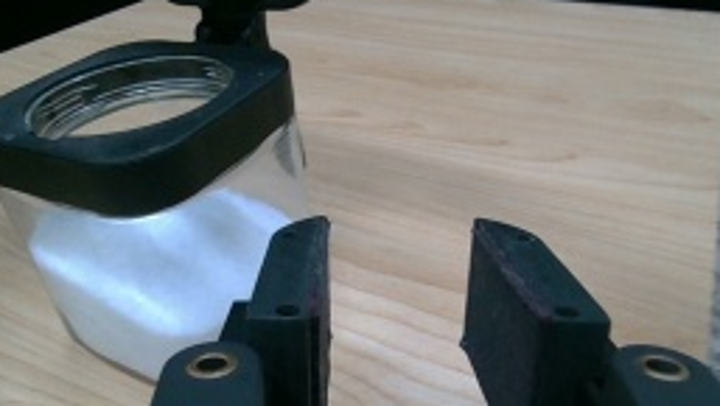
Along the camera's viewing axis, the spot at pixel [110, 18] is 56 centimetres out.
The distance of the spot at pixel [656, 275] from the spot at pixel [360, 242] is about 11 centimetres.
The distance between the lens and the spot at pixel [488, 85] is 36 centimetres.
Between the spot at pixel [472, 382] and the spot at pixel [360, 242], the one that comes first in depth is the spot at pixel [472, 382].
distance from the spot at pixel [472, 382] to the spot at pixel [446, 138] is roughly 16 centimetres
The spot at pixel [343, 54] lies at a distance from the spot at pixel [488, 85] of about 11 centimetres.
